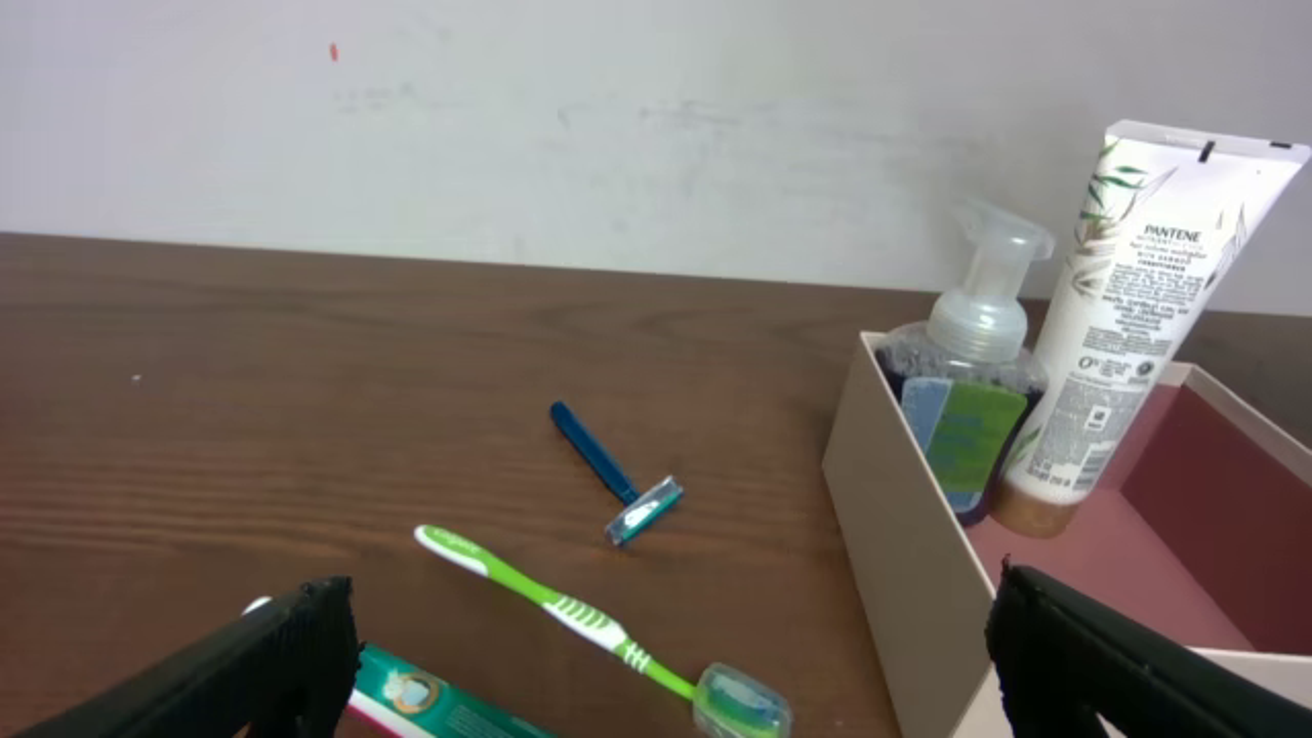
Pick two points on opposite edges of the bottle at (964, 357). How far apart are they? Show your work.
Actual span ≈ 7.1 cm
Opposite edges: (901, 328), (1042, 394)
Span in pixels = √((1042 − 901)² + (394 − 328)²) = 156 px
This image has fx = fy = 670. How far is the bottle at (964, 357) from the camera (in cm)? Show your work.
Depth = focal length × actual span / span in pixels = 670 × 7.1 / 156 = 30.5 cm
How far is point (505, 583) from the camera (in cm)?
28.9
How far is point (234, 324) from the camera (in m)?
0.468
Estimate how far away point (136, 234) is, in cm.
56.9
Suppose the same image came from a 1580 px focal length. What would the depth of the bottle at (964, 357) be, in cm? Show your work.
Depth = focal length × actual span / span in pixels = 1580 × 7.1 / 156 = 71.9 cm
